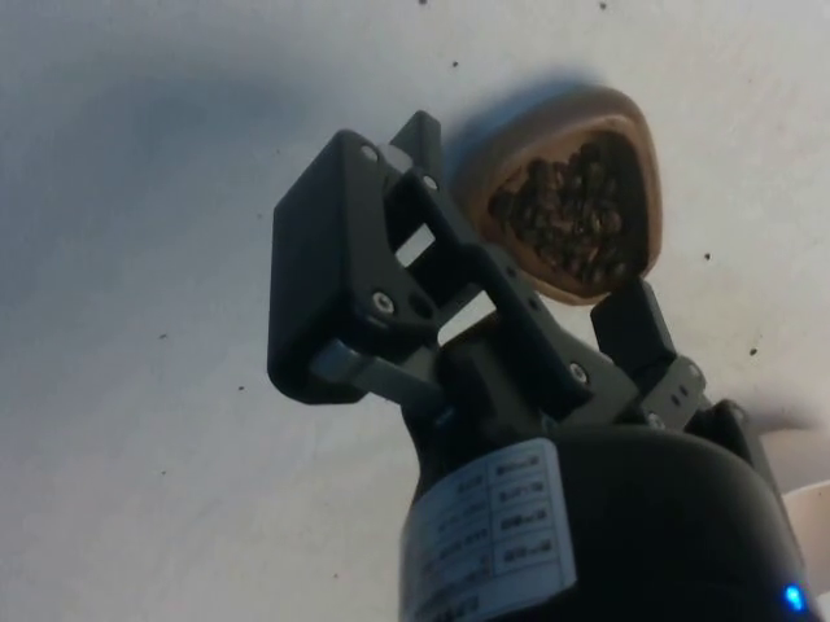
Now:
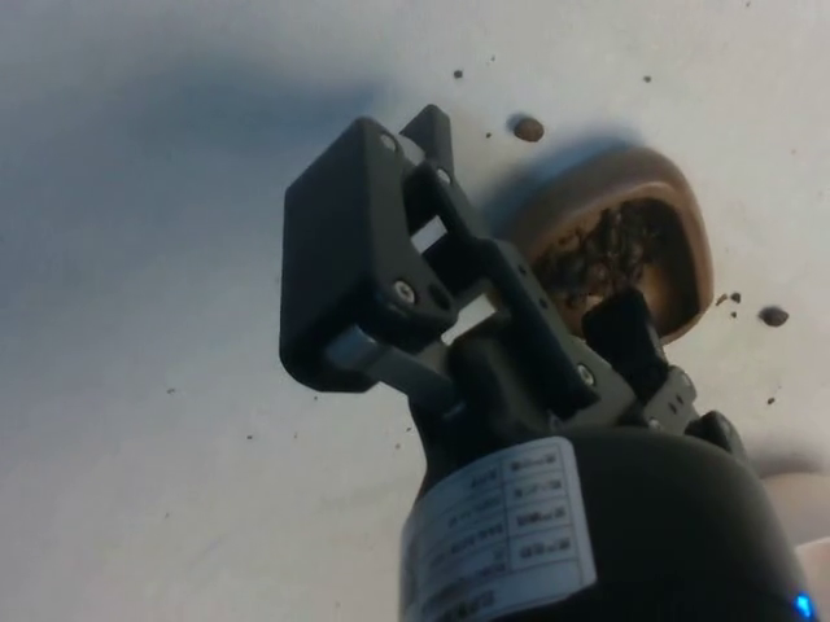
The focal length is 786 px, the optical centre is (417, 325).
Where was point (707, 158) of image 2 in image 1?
[664, 88]
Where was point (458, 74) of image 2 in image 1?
[419, 3]
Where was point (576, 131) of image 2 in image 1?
[536, 61]
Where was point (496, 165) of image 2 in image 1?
[461, 96]
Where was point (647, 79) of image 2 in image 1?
[603, 6]
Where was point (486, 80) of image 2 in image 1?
[446, 9]
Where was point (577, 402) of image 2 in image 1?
moved
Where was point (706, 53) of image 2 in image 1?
out of view
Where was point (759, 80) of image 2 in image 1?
[706, 7]
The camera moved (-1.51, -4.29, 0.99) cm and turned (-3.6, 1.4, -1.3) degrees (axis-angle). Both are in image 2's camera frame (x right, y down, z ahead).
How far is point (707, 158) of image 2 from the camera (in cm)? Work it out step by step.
In image 1: (664, 88)
Lens distortion: small
Corrected for the turn = (664, 88) rotated by (3.6, -1.4, 1.3) degrees = (654, 41)
Parallax in y = 41 - 158 = -117 px
Pixels from centre = 41 - 325 = -284 px
Depth = (focal length * move down - pixels from centre * move ahead) / parallax = (786 * (-4.29) - (-284) * 0.99) / (-117) = (-3371.94 - (-281.16)) / (-117) = -3090.78 / (-117) = 26.4 cm
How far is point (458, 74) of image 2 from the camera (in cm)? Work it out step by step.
In image 1: (419, 3)
Lens distortion: small
Corrected for the turn = (419, 3) rotated by (3.6, -1.4, 1.3) degrees = (408, -56)
Parallax in y = -56 - 74 = -130 px
Pixels from centre = -56 - 325 = -381 px
Depth = (focal length * move down - pixels from centre * move ahead) / parallax = (786 * (-4.29) - (-381) * 0.99) / (-130) = (-3371.94 - (-377.19)) / (-130) = -2994.75 / (-130) = 23.0 cm
